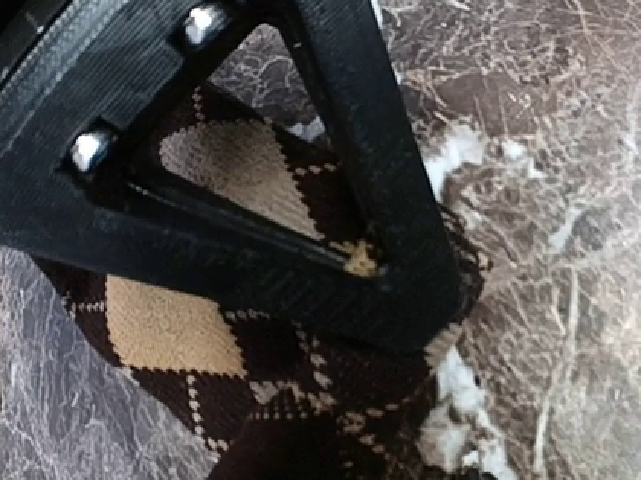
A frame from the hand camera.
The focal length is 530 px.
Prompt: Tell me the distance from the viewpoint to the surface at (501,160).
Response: 11.3cm

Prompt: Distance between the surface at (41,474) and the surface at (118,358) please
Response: 7.3cm

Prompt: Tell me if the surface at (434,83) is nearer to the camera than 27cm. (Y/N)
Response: Y

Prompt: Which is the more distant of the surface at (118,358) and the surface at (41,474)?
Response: the surface at (41,474)

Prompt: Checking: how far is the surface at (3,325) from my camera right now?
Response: 18.2cm

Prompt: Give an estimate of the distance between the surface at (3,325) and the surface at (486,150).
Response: 18.6cm

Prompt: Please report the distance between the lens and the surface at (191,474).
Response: 13.1cm

